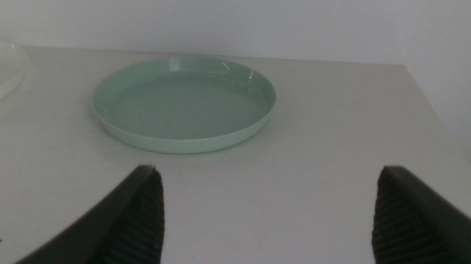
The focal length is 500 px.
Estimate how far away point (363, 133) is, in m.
0.489
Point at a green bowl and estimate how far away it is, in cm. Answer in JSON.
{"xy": [182, 105], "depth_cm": 52.9}
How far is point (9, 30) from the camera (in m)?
0.658
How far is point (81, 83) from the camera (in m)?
0.574
